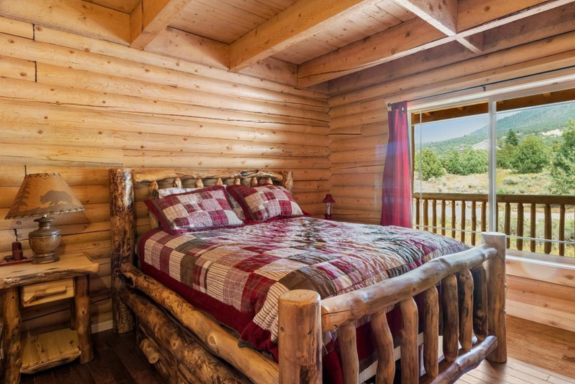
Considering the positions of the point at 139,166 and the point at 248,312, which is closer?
the point at 248,312

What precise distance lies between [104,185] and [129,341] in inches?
50.1

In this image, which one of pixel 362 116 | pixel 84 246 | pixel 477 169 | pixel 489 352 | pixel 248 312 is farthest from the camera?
pixel 362 116

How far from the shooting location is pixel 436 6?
2370mm

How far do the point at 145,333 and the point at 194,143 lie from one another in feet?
5.81

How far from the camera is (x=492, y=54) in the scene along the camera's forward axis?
2.96 m

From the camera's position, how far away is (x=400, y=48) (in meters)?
3.02

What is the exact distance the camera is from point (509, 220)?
3.43 metres

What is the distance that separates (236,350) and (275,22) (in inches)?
104

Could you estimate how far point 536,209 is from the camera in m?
3.34

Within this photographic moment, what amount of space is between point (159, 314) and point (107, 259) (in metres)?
1.09

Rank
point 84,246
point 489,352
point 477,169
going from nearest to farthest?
point 489,352, point 84,246, point 477,169

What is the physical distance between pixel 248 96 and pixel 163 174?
1.36m

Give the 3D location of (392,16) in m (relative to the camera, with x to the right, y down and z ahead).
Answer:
(0.93, -1.55, 2.87)

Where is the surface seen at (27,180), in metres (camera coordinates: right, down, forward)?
(-1.68, -0.08, 2.26)

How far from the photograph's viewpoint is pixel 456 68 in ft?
10.6

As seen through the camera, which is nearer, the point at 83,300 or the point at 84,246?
the point at 83,300

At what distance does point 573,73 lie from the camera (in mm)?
2489

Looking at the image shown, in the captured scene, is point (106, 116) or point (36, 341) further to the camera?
point (106, 116)

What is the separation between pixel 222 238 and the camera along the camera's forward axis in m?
2.30

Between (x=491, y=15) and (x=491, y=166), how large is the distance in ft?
4.51

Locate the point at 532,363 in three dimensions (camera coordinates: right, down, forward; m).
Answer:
(1.61, 1.12, 2.09)

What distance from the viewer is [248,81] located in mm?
3760
